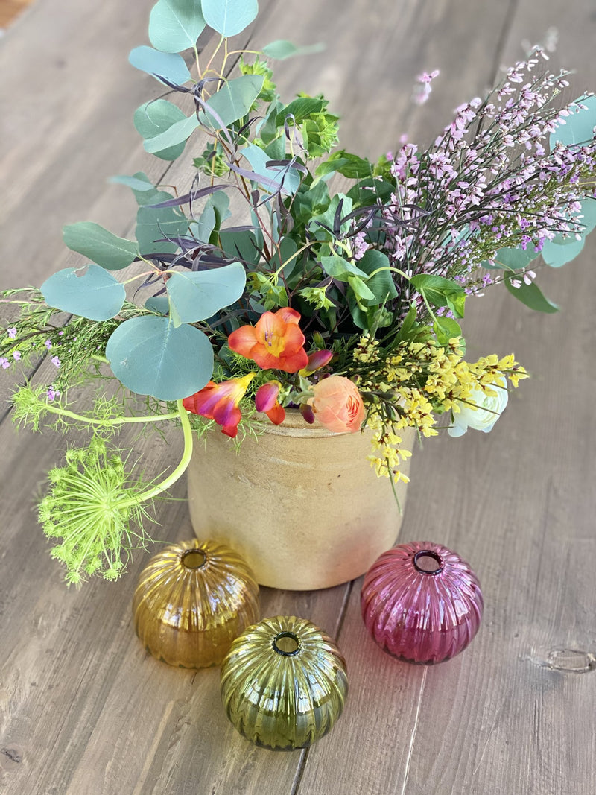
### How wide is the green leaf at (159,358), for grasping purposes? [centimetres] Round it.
about 7 cm

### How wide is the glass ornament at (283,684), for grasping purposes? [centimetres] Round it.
about 10 cm

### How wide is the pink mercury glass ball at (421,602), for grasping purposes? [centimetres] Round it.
about 10 cm

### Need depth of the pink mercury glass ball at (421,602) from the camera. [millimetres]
about 987 mm

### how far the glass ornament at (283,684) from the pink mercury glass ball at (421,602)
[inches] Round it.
about 5 in

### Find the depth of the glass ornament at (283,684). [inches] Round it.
about 36 in

